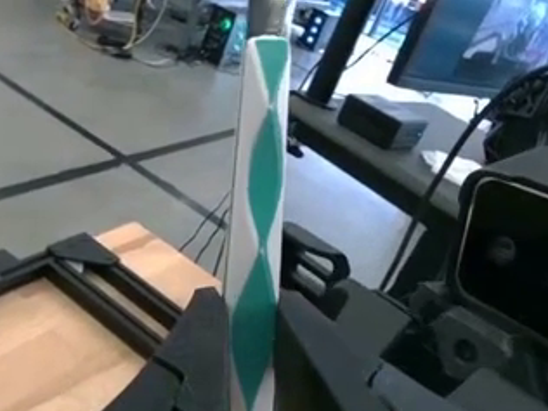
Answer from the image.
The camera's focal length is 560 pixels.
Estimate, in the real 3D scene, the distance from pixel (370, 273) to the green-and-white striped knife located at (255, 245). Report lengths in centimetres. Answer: That's roughly 263.8 centimetres.
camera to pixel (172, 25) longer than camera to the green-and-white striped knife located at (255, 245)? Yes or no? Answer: yes
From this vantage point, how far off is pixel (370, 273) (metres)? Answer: 2.679 metres.
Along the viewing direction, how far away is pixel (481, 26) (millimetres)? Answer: 884 millimetres from the camera.
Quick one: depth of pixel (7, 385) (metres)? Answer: Somewhere near 0.453 metres.
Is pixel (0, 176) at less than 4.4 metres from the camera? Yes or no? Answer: yes
